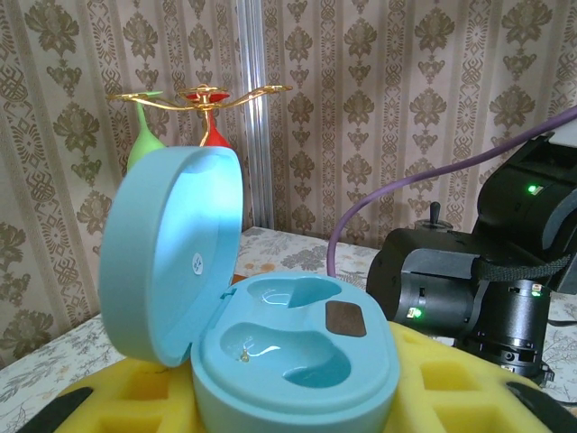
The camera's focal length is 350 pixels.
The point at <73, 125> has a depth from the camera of 517 mm.
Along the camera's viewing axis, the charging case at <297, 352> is 70 mm out.
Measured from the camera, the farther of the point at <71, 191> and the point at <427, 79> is the point at <427, 79>.
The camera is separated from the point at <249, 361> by 68 mm.
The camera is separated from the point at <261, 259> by 739 mm.
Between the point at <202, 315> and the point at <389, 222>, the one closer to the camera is the point at <202, 315>.
